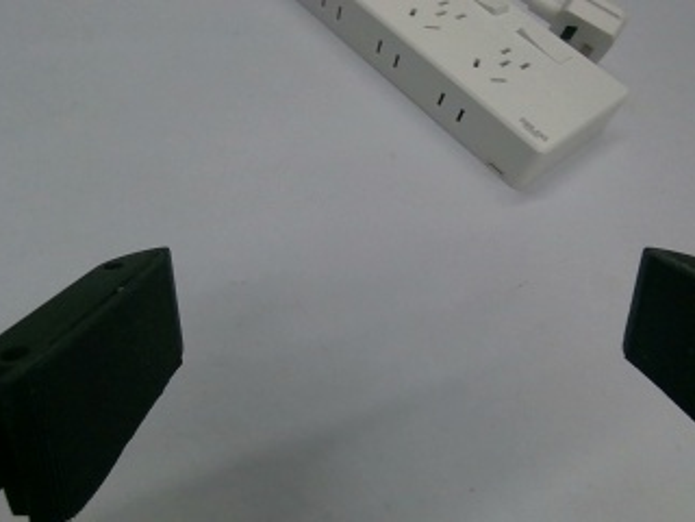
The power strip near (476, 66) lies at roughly 22 centimeters from the camera.
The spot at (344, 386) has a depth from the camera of 15 centimeters.
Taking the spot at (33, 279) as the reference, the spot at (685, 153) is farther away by 9 centimeters.
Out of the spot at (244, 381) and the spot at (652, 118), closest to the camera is the spot at (244, 381).
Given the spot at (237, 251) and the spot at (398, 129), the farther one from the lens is the spot at (398, 129).
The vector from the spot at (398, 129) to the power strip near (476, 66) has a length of 5 centimeters.
